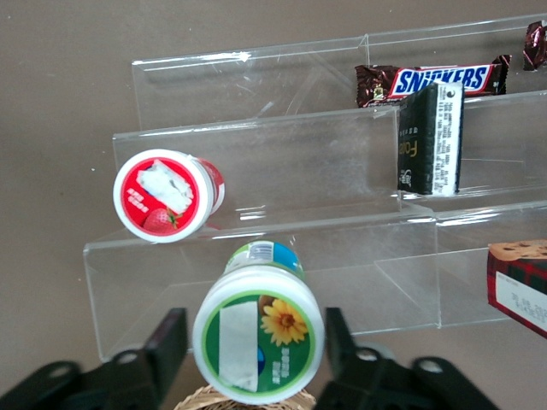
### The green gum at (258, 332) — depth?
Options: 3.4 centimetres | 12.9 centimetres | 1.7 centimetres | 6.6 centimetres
12.9 centimetres

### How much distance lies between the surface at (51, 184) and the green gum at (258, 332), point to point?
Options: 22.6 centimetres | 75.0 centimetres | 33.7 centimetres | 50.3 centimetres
33.7 centimetres

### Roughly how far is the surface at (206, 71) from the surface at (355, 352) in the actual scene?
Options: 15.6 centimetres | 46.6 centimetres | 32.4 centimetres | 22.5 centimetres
32.4 centimetres

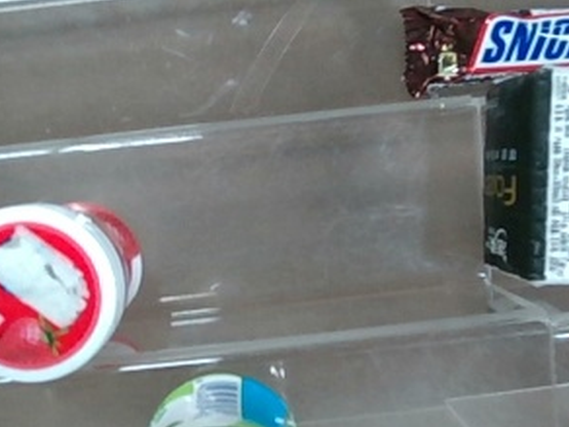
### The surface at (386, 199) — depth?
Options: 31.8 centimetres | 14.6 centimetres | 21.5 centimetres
31.8 centimetres

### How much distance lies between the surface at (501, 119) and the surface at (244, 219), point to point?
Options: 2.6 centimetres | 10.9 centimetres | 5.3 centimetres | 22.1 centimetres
10.9 centimetres

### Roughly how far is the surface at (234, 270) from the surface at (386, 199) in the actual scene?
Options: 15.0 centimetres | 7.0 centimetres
7.0 centimetres

